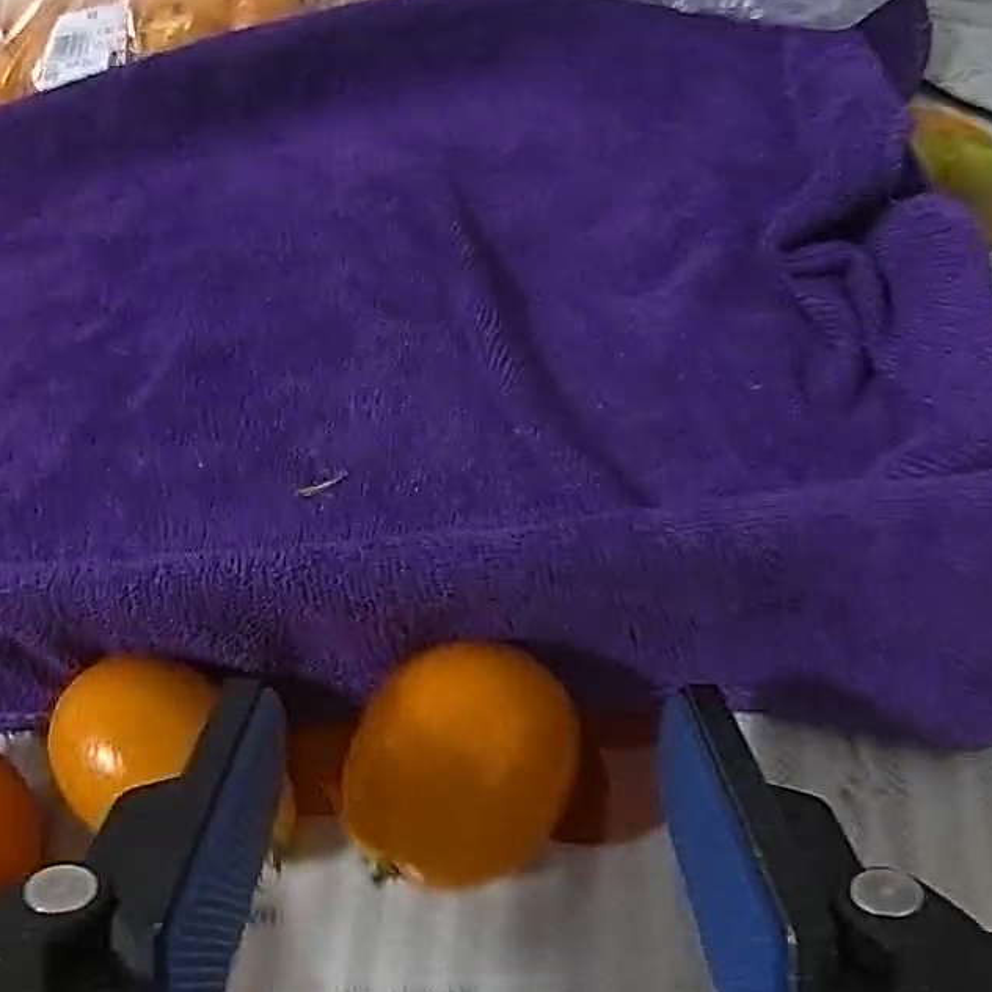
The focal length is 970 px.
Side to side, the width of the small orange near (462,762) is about 31 mm.
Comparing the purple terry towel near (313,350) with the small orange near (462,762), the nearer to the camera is the small orange.
